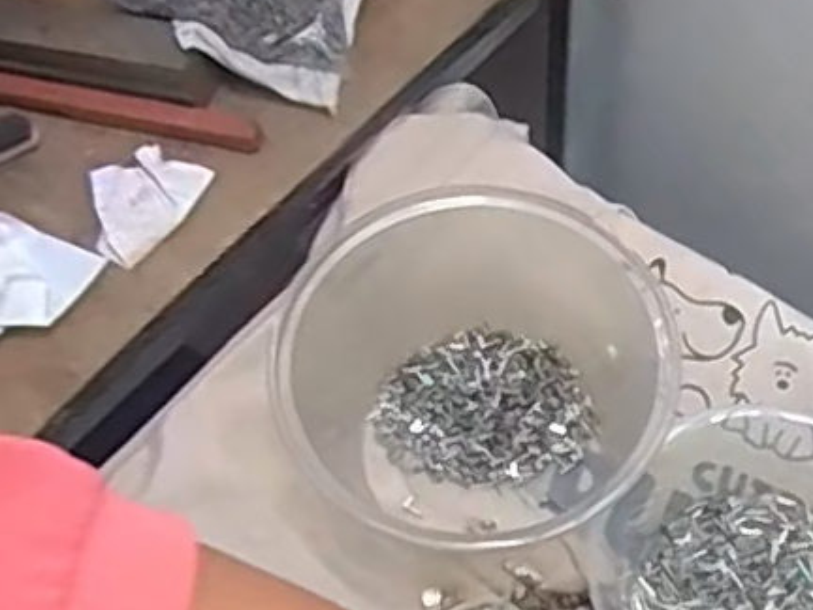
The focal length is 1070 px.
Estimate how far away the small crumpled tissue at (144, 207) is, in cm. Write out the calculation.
Edges: (109, 261), (204, 166)
Real span ≈ 5.6 cm
Span in pixels = √((204 - 109)² + (261 - 166)²) = 134 px
Depth = focal length · real span / span in pixels = 1070 · 5.6 / 134 = 44.7 cm
